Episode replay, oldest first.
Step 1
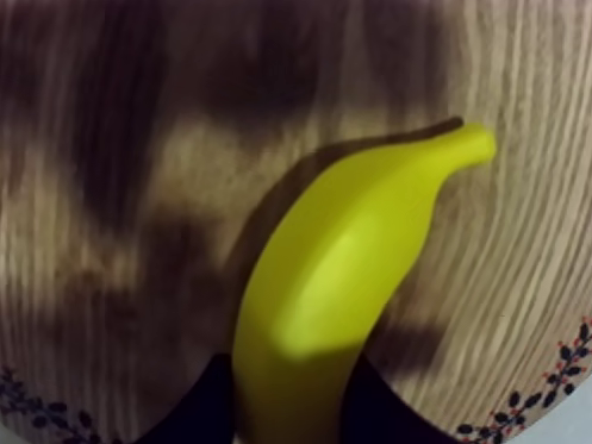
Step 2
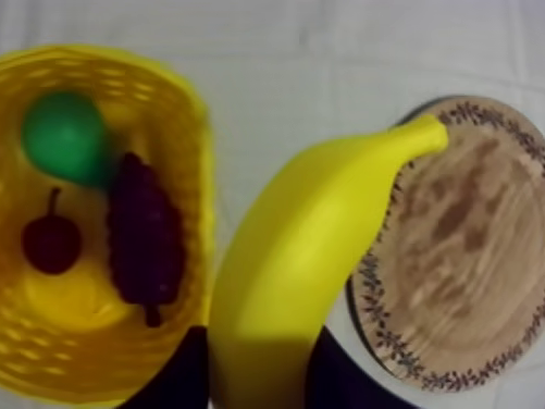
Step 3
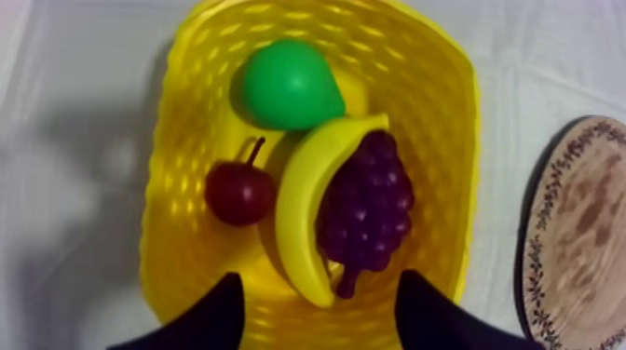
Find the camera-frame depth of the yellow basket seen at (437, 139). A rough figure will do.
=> It's about 242 mm away.
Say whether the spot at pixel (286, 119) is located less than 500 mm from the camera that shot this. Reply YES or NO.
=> YES
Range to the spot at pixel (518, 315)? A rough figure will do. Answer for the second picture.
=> Depth: 436 mm.
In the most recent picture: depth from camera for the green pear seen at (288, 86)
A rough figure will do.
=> 250 mm from the camera.
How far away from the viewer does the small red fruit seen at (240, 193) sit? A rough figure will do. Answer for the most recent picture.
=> Approximately 254 mm.
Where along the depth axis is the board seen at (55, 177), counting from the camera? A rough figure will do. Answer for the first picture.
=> Close to 118 mm.
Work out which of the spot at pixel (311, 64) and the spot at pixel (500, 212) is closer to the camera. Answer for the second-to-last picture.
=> I'd say the spot at pixel (311, 64).
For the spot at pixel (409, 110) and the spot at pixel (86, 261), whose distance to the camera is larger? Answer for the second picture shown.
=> The spot at pixel (409, 110) is farther.
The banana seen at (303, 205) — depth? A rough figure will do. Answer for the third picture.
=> It's 257 mm away.
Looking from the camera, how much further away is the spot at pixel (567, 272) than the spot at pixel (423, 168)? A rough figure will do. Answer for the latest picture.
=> It's 75 mm farther away.
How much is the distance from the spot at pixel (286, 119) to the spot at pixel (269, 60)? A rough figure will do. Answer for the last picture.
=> Around 45 mm.
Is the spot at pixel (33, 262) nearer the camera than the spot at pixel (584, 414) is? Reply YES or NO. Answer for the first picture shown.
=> YES
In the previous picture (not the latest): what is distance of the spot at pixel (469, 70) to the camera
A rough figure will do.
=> Around 411 mm.
